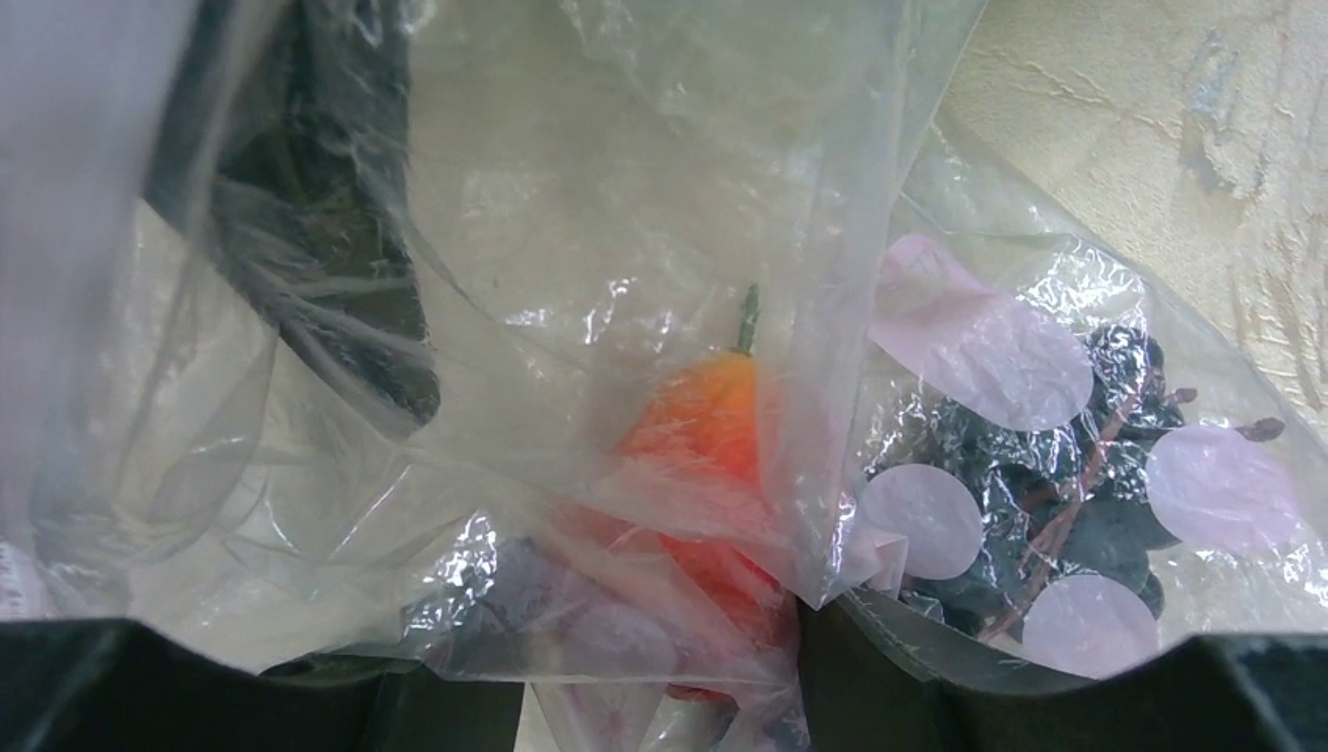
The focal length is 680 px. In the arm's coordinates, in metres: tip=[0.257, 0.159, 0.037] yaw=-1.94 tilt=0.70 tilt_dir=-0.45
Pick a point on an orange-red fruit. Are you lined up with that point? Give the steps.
Orange-red fruit: pixel (705, 455)
Where the gripper would land if lowered straight down: (665, 552)
Error right in the image: about 0.007 m
Error up in the image: about 0.022 m
Image right, in the arm's axes = (cos(yaw), sin(yaw)) = (cos(-1.94), sin(-1.94)) = (-0.361, -0.933)
Image up, in the arm's axes = (-sin(yaw), cos(yaw)) = (0.933, -0.361)
Move = error right * image right + error up * image up = 0.007 * (-0.361, -0.933) + 0.022 * (0.933, -0.361) = (0.018, -0.014) m
New position = tip + move = (0.257, 0.159) + (0.018, -0.014) = (0.275, 0.145) m
Length of the move = sqrt(0.018^2 + (-0.014)^2) = 0.023 m
Lined up (within 0.02 m)? 0.023 >= 0.02, so no
